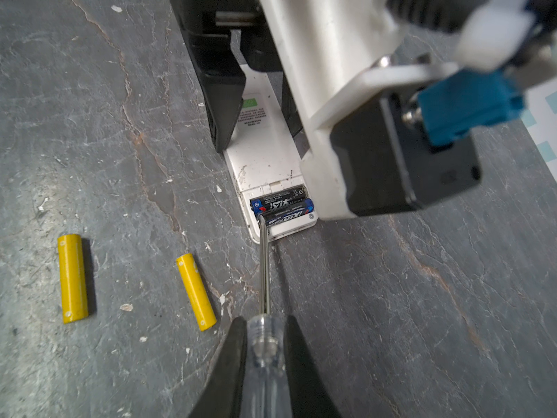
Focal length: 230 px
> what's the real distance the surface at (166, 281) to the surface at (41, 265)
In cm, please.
6.6 centimetres
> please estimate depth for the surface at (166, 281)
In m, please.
0.144 metres
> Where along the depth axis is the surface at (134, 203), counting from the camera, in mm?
149 millimetres
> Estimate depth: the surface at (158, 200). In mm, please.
155 millimetres
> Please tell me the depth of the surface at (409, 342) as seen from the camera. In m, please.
0.194 metres
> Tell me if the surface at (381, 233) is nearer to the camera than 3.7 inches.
No
